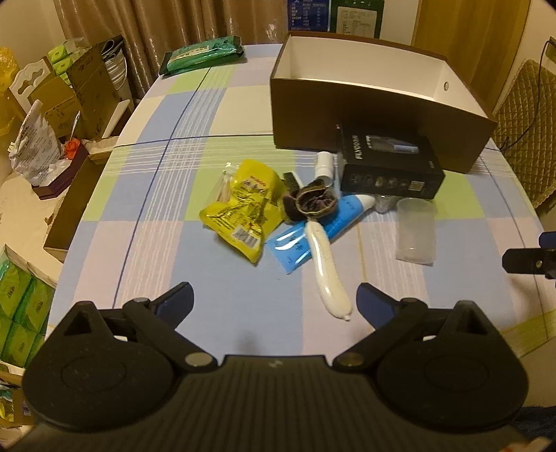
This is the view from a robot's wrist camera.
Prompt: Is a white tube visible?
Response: Yes

